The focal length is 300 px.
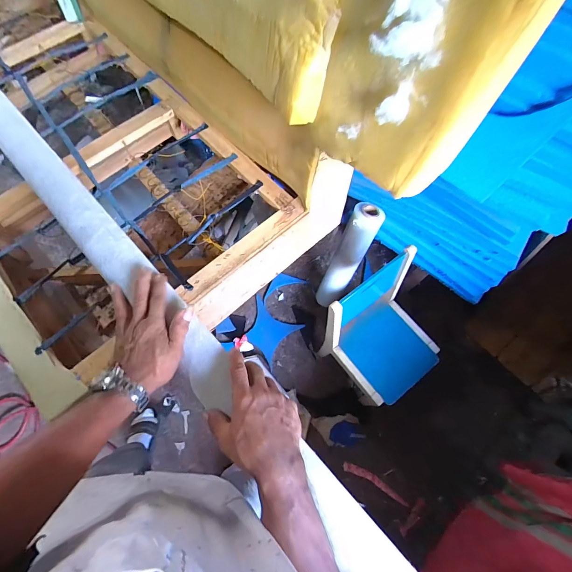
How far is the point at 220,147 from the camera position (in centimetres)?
83.6

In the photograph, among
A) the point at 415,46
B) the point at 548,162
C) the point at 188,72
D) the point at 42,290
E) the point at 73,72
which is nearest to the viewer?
the point at 415,46

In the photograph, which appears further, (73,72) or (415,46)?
(73,72)

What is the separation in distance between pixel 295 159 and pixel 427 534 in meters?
1.256

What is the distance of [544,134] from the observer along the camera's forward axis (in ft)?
2.040

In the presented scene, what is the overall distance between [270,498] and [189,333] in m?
0.232

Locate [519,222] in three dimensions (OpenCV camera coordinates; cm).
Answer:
(58.2, -15.9, 76.0)

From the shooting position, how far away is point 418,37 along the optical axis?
13.25 inches

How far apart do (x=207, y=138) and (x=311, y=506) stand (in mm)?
869

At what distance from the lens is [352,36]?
406mm

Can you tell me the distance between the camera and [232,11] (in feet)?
1.678

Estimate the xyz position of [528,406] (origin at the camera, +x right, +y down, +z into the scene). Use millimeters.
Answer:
(891, 442, 1120)

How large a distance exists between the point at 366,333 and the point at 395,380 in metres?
0.189

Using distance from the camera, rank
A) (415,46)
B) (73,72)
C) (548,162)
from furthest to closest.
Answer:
(73,72)
(548,162)
(415,46)

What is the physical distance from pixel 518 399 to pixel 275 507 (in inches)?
47.93

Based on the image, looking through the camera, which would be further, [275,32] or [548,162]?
[548,162]

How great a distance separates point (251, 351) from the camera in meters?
1.279

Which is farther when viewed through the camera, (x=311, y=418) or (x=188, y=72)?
(x=311, y=418)

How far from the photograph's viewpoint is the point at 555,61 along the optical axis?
59.6 cm

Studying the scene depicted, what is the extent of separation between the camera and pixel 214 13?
55.0 cm

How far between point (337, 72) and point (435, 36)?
0.491 ft

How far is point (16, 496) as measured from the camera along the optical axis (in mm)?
273

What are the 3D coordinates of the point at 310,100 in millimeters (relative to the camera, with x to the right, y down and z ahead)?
(41, -304, 499)
